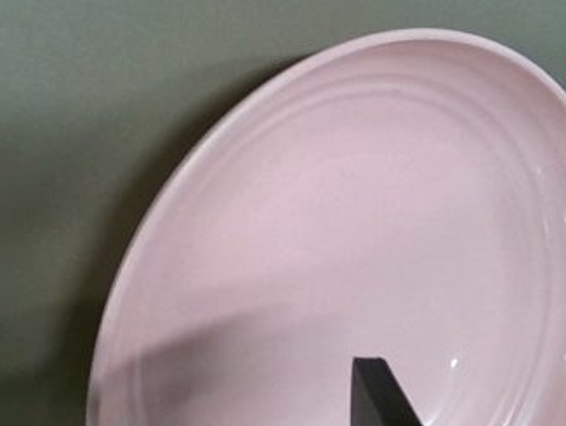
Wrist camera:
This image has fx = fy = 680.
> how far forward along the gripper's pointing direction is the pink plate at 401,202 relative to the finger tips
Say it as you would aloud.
Six centimetres.
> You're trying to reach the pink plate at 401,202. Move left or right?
Right.
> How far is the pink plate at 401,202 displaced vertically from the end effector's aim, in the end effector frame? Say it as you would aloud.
Up: three centimetres.
